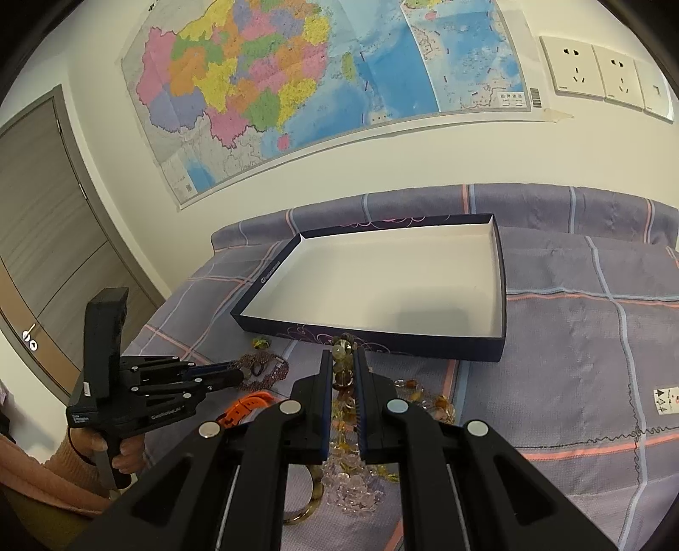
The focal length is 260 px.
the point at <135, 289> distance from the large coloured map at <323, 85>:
1441 mm
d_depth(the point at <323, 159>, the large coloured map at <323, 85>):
102 mm
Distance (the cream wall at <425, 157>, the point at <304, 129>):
208 mm
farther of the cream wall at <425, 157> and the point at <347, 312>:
the cream wall at <425, 157>
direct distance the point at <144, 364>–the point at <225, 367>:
91 mm
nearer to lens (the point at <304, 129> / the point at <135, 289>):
the point at <304, 129>
